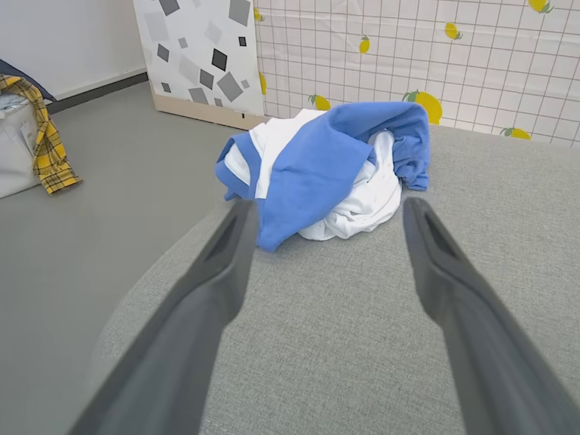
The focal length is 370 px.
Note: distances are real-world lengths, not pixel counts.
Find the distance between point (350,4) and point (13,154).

1031 mm

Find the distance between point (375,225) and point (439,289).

263 mm

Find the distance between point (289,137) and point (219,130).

1142 mm

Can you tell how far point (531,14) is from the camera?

771 mm

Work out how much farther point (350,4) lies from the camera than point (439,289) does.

871 mm

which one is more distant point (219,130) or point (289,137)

Point (219,130)

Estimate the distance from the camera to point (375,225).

342 mm

